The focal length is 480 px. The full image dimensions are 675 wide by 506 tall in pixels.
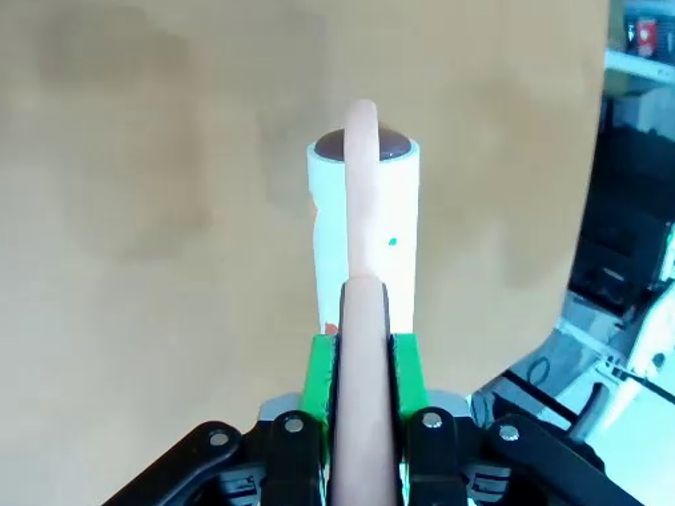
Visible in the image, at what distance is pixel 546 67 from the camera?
399 millimetres

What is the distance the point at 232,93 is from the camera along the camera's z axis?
0.247m

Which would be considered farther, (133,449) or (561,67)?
(561,67)

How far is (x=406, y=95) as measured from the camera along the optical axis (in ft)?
1.031

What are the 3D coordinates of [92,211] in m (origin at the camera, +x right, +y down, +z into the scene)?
(-0.128, -0.021, 0.229)

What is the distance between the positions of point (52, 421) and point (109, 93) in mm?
202

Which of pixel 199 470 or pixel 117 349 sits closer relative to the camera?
pixel 199 470

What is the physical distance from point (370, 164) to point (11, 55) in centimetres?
17.3

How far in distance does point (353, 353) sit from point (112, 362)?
0.206 m

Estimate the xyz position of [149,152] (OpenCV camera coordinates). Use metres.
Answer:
(-0.098, -0.051, 0.234)

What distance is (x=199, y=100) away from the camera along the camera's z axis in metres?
0.238

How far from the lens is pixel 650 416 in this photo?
243.6cm

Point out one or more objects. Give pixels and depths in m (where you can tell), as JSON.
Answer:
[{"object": "roll", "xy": [394, 208]}, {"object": "table", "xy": [135, 175], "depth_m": 0.235}]

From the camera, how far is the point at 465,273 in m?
0.446

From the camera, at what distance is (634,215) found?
1.284 meters

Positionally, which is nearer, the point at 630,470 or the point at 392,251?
the point at 392,251

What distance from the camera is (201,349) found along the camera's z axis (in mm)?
306
